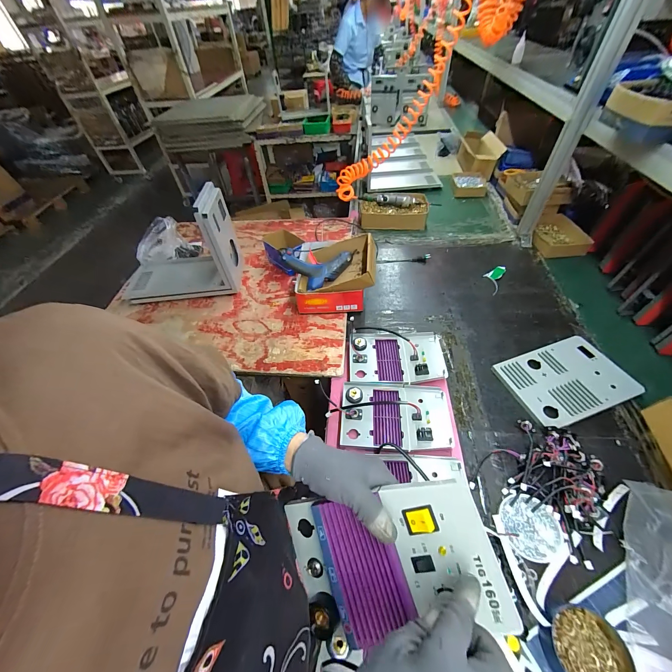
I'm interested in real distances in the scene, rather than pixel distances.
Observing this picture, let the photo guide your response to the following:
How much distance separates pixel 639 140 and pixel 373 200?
0.79 meters

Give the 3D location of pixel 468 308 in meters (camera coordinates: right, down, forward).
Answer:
(0.411, -0.086, 0.875)

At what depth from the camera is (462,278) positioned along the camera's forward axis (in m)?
0.95

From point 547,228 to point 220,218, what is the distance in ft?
3.98

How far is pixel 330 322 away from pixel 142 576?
711 millimetres

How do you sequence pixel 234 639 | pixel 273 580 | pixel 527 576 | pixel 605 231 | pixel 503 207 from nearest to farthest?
pixel 234 639 < pixel 273 580 < pixel 527 576 < pixel 605 231 < pixel 503 207

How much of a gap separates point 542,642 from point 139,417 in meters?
0.64

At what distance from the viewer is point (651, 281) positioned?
29.38 inches

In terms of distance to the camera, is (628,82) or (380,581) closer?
(380,581)

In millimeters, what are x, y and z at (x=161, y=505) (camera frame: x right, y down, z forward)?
(-116, 113, 188)

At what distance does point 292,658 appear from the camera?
0.919 ft

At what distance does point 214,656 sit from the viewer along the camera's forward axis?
0.20 meters

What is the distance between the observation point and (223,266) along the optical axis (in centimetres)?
88.3

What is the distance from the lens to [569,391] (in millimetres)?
655

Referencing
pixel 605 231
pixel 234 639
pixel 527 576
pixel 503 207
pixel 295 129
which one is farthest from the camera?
pixel 295 129

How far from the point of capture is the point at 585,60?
85.0cm

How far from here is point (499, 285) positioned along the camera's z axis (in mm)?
930

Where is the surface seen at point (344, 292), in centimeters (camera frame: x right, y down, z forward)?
(2.5, -12.2, 79.4)

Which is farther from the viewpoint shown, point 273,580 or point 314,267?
point 314,267

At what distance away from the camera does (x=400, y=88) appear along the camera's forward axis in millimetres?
2193

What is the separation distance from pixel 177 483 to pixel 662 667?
0.69 meters

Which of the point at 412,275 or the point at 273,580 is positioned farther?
the point at 412,275

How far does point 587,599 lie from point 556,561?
0.175 ft
